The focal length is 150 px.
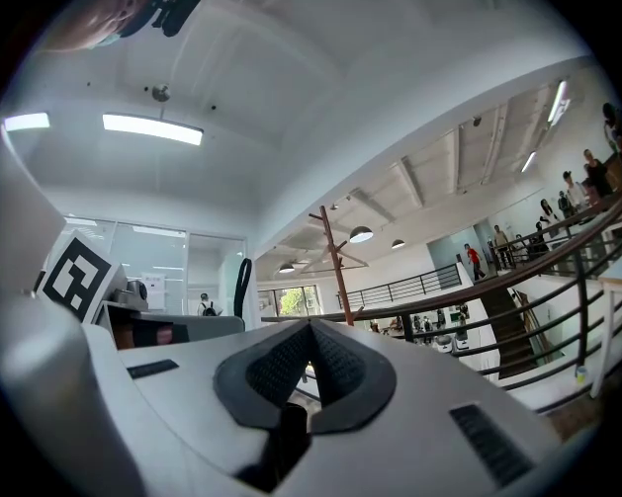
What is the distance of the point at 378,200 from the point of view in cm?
447.4

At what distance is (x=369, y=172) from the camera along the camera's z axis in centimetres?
127.6

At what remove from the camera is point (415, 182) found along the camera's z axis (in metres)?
3.81

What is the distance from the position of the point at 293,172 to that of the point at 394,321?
6.51 metres

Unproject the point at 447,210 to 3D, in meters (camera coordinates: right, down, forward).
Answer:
(5.069, -1.380, 4.351)

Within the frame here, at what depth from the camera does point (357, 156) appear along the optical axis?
1.25 meters

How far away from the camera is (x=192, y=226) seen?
2035 mm

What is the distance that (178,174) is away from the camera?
204.0 cm

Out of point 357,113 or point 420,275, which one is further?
point 420,275

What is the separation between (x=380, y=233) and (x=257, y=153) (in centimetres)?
547.8

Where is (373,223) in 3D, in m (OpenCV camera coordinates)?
(2.460, -0.973, 5.631)

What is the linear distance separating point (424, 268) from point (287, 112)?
249.74 inches

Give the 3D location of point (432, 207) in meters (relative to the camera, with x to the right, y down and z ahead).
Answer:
(4.667, -1.580, 4.726)

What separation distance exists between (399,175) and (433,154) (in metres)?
1.06

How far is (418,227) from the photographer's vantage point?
5.13 m

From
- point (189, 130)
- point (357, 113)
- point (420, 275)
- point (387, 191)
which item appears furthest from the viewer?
point (420, 275)

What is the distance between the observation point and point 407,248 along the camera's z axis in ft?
18.15

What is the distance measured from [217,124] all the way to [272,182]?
4.358ft

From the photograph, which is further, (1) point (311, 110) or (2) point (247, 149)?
(2) point (247, 149)

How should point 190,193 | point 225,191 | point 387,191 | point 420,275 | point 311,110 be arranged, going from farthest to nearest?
point 420,275 > point 387,191 > point 225,191 > point 190,193 > point 311,110

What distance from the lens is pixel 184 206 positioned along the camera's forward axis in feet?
6.67

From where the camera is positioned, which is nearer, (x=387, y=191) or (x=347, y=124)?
(x=347, y=124)

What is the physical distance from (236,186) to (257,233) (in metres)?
1.13
